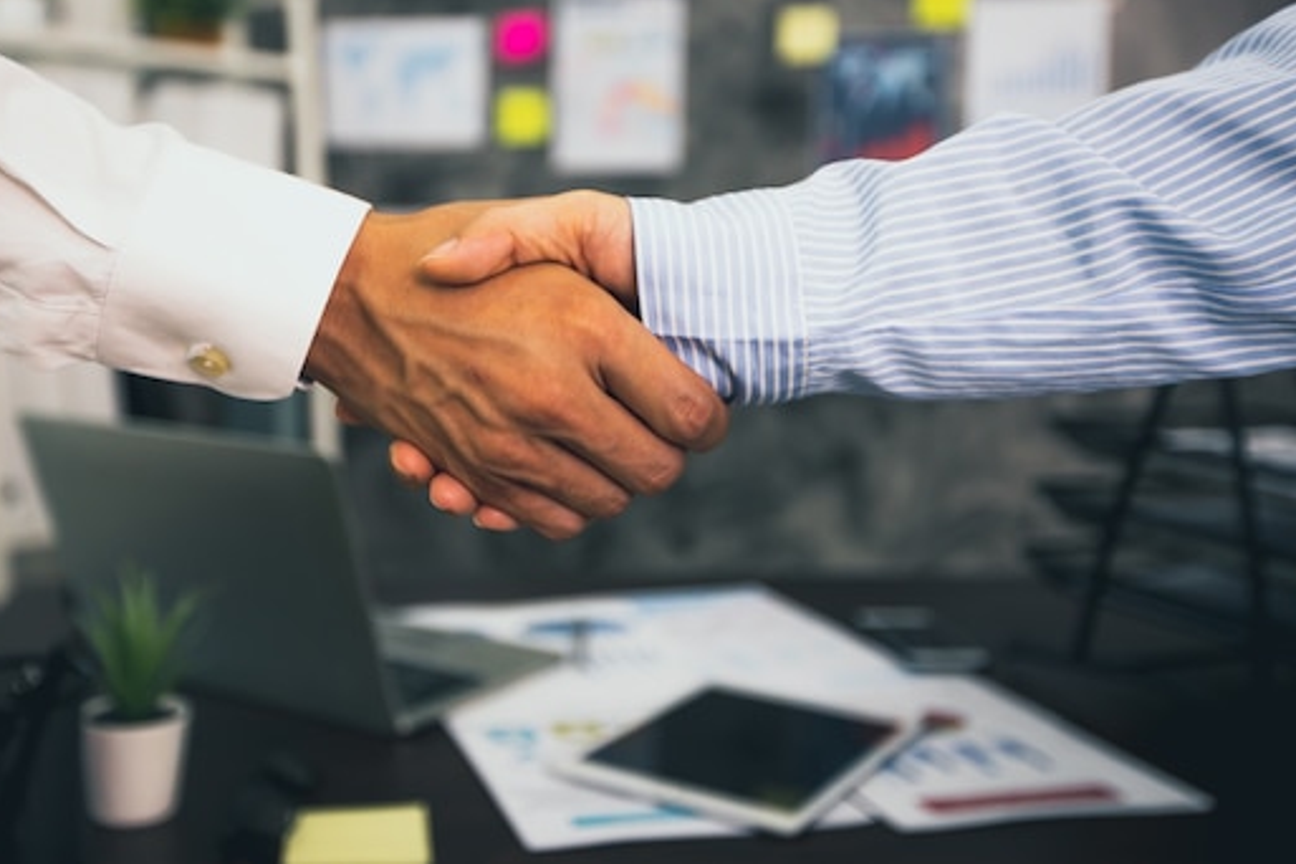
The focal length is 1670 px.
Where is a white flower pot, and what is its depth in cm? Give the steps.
Location: (132, 764)
Edge pixels: (114, 827), (168, 696)
Size in the image = √((168 - 114)² + (827 - 696)²) = 142 px
True size ≈ 8.9 cm
Depth = focal length · true size / size in the image = 1670 · 8.9 / 142 = 104.7 cm
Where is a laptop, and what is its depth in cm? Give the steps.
Location: (253, 569)
Edge pixels: (21, 423), (461, 701)
Size in the image = √((461 - 21)² + (701 - 423)²) = 520 px
True size ≈ 37.5 cm
Depth = focal length · true size / size in the image = 1670 · 37.5 / 520 = 120.4 cm
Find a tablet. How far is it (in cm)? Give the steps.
Location: (744, 756)
Edge pixels: (552, 764), (915, 733)
Size in the image = √((915 - 552)² + (764 - 733)²) = 364 px
True size ≈ 24.1 cm
Depth = focal length · true size / size in the image = 1670 · 24.1 / 364 = 110.6 cm
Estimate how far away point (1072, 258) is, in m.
1.074
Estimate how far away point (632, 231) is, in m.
1.193
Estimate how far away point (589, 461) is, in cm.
121.3
